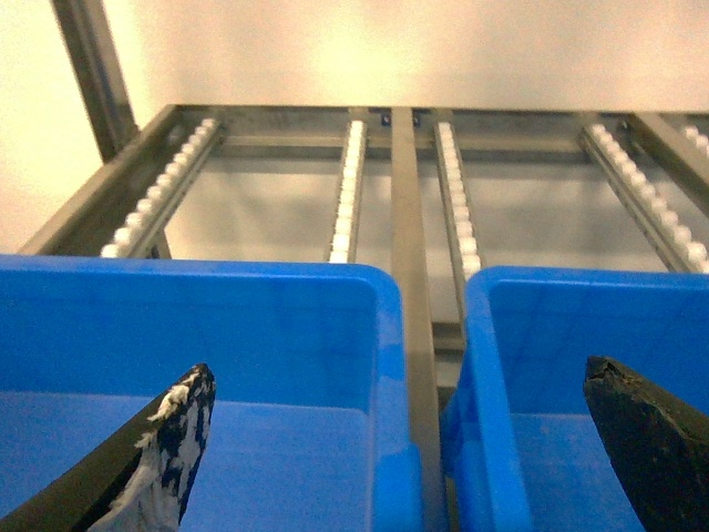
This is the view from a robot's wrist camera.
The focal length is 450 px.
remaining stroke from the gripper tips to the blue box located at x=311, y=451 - 168 mm
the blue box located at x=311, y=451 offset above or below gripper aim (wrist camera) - down by 237 mm
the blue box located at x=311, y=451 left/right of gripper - left
